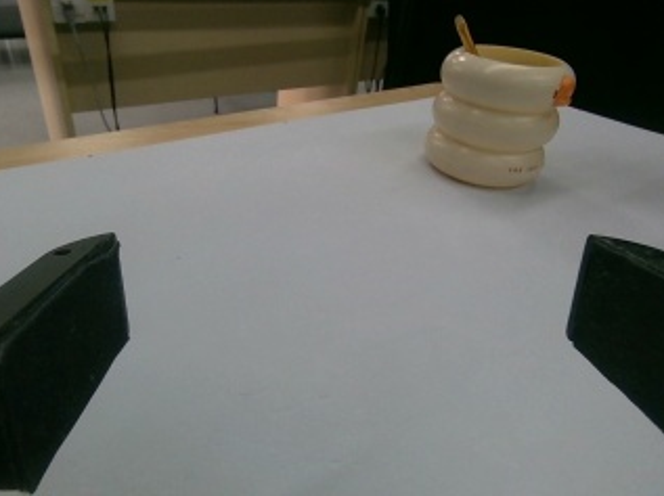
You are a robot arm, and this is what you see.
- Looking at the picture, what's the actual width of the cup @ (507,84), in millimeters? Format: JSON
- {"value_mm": 97}
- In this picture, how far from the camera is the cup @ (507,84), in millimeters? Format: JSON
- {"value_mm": 337}
